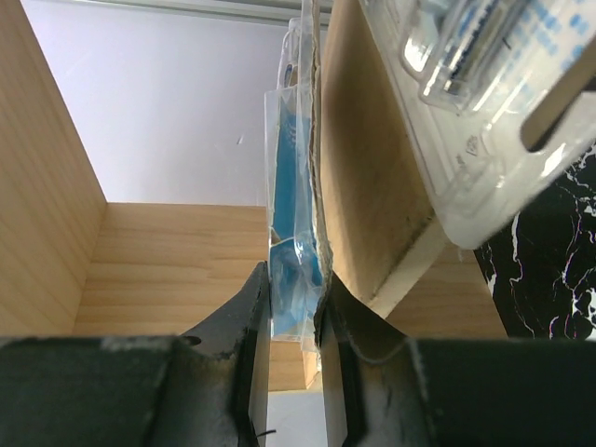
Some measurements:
Which lies at a shorter distance from the camera: the surface at (430, 303) or the surface at (570, 55)? Tell me briefly.
the surface at (570, 55)
For this photo, is the surface at (351, 186) or the surface at (369, 44) closer to the camera? Tell me briefly.
It looks like the surface at (369, 44) is nearer.
Between the surface at (351, 186) and the surface at (541, 330), how far is it? Answer in inches. Tell me briefly.
Straight line: 10.4 inches.
Let me know the depth of the surface at (541, 330). Answer in inches. Tell me briefly.
It's 13.0 inches away.
The surface at (570, 55) and the surface at (369, 44): distance? Answer in inches. Tell me briefly.
Best guess: 4.5 inches.
How far off is the surface at (430, 303) from the surface at (247, 424)? Answer in inches. Tell me briefly.
roughly 13.8 inches
How far does the camera sit from the surface at (247, 424)? Answer in inches. Tell me briefly.
The depth is 2.5 inches.
How far does the surface at (445, 208) lie from the point of view of this shot? Answer in inches. Tell me briefly.
The surface at (445, 208) sits about 3.8 inches away.
